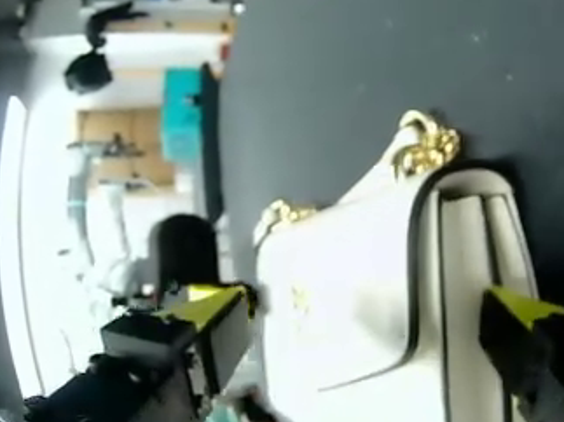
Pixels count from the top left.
> What is the distance between the camera and the surface at x=229, y=4, in inches? Roughly is fine. Write numbers in words.
One hundred twenty-nine inches
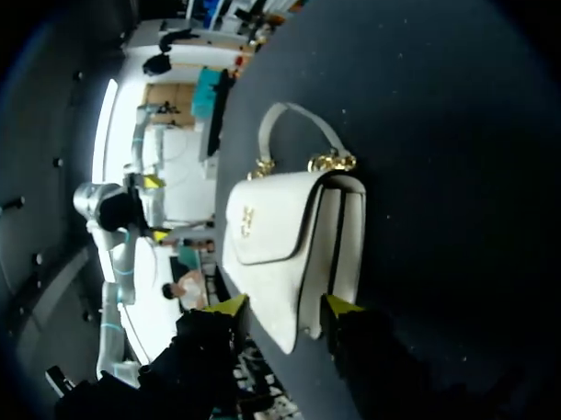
> What is the distance between the camera and the bag located at x=284, y=251, in inches? Roughly is fine. Write numbers in words.
Five inches
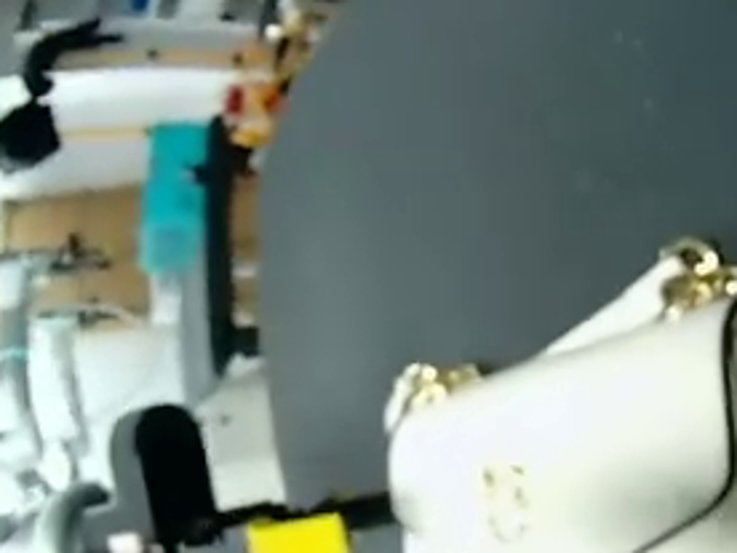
> What is the distance between the camera and the surface at x=300, y=33, in inches? Roughly is fine. Write numbers in words.
One hundred twenty-six inches
